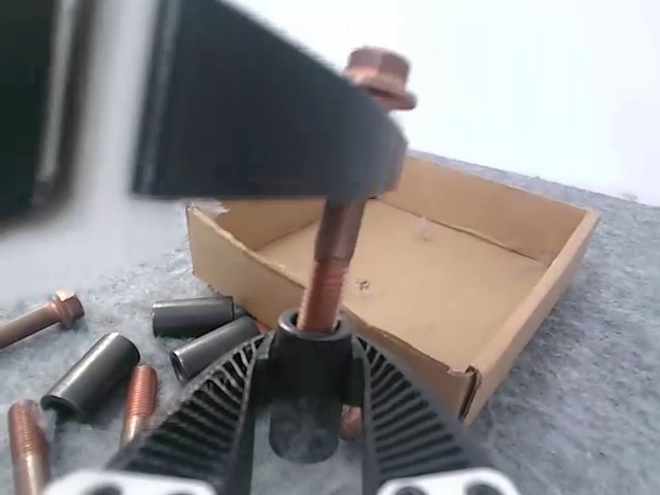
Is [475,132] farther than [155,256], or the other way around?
[475,132]

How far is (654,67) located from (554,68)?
0.07m

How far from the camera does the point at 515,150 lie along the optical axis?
1.402 feet

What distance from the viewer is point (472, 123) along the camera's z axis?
43.6 centimetres

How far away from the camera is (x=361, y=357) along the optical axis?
0.12 metres

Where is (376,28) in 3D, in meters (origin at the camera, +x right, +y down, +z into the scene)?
(0.048, -0.201, 0.439)

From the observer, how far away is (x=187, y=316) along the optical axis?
20.9 centimetres

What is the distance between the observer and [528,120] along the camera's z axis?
0.41 meters

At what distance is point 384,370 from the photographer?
0.11 metres

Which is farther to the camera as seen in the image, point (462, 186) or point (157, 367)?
point (462, 186)

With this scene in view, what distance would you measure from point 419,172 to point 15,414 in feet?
0.84

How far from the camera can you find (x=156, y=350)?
0.677ft

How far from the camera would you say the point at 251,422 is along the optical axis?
10.3 centimetres

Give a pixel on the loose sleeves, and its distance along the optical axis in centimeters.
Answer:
(94, 373), 17.9 centimeters

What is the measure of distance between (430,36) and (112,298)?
13.58 inches

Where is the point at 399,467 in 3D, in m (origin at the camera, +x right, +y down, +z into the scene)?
(0.013, 0.040, 0.084)

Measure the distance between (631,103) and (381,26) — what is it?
22.0cm

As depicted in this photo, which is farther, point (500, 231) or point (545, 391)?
point (500, 231)
